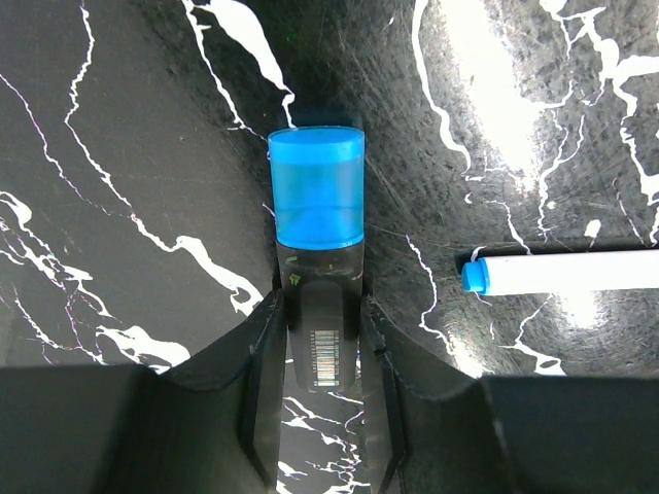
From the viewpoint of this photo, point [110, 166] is 0.125m away.
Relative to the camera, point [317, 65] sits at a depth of 0.107m.
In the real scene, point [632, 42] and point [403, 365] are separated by 0.102m, point to point.
